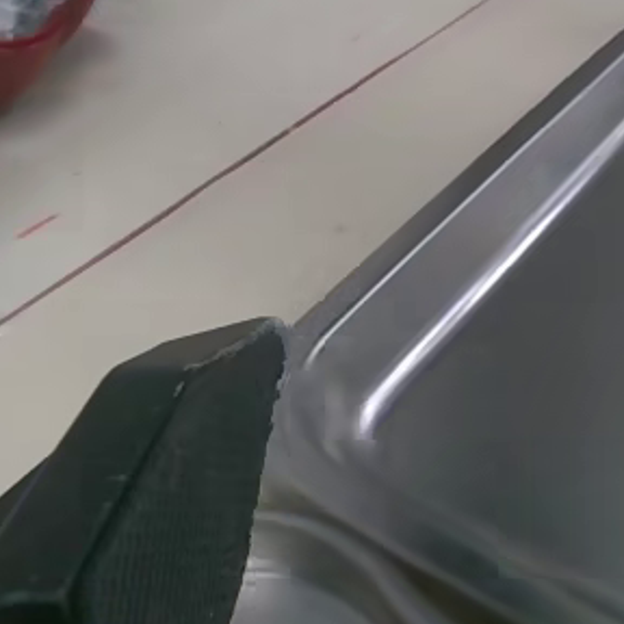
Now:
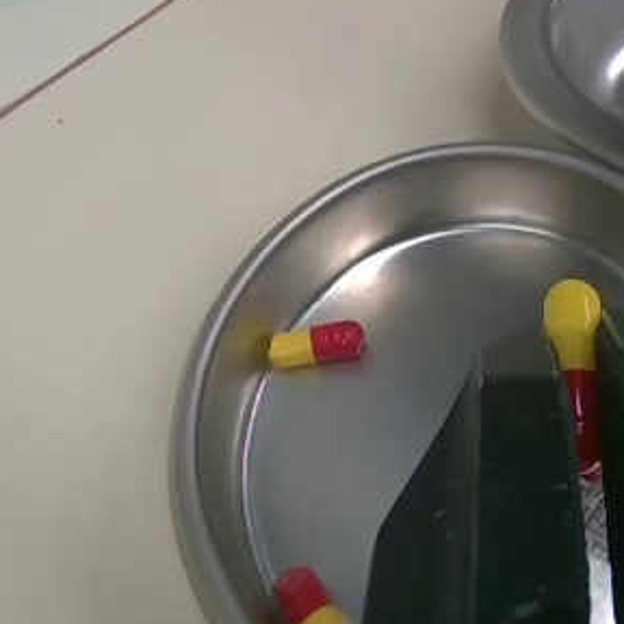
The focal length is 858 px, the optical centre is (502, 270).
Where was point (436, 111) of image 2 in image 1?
hidden
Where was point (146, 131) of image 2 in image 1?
out of view
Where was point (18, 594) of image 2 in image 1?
out of view
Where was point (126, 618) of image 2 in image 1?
out of view
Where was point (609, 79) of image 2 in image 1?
[368, 419]
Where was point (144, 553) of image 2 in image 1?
out of view
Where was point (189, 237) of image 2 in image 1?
out of view
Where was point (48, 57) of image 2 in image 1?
out of view
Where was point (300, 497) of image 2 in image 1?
out of view
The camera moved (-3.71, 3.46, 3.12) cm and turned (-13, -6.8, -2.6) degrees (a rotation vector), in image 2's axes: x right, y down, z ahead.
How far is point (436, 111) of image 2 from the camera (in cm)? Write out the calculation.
Match in image 1: hidden, so can't triangulate
Depth by eye ≈ 21.5 cm
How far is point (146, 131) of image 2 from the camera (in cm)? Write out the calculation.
Match in image 1: out of view, so can't triangulate
Depth by eye ≈ 21.8 cm
